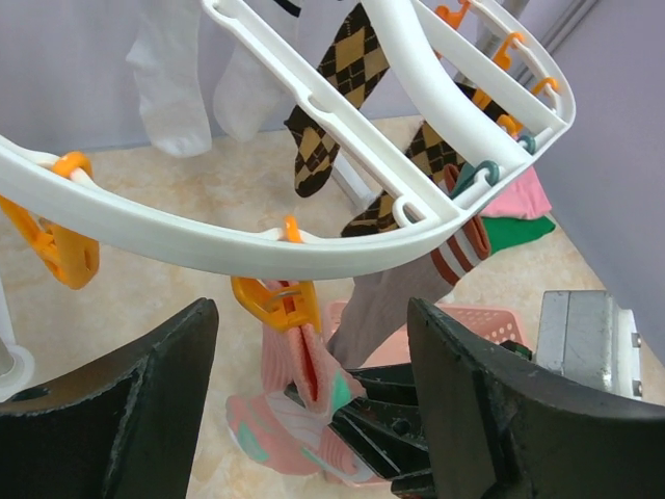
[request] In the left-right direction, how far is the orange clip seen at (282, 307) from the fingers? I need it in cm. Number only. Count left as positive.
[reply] 1.0
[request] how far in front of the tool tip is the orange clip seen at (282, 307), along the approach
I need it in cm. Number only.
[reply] 0.7
